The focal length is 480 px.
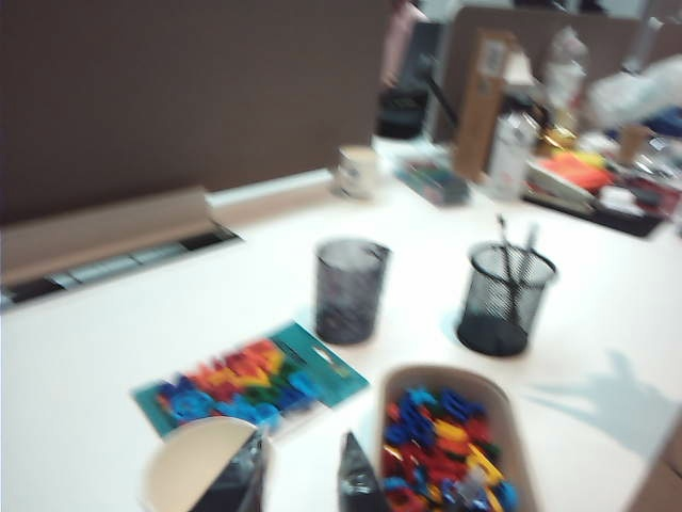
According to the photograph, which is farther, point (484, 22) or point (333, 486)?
point (484, 22)

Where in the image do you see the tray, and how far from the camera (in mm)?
(501, 400), 403 mm

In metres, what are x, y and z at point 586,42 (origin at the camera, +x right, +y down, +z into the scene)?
(0.680, -0.620, 1.399)

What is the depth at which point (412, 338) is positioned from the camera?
0.54 meters

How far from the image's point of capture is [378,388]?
398mm

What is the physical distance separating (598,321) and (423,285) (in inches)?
8.53

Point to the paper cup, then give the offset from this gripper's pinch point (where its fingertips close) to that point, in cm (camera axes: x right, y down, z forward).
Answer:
(197, 469), offset (-8.9, 9.9, 21.8)

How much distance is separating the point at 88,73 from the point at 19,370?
366mm

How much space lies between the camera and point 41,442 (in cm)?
38.4

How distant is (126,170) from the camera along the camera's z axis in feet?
2.25

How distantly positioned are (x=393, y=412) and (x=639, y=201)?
86.0 cm

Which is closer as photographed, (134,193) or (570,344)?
(570,344)

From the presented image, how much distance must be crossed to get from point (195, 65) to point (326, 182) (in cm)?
35.0

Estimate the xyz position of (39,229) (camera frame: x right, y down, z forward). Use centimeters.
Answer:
(-38.8, -3.5, 60.9)

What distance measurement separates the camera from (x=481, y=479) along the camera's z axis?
1.121 ft

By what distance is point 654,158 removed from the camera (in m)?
1.33

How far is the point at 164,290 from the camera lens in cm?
58.9

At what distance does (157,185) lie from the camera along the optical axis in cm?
72.9

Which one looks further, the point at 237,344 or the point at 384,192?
the point at 384,192
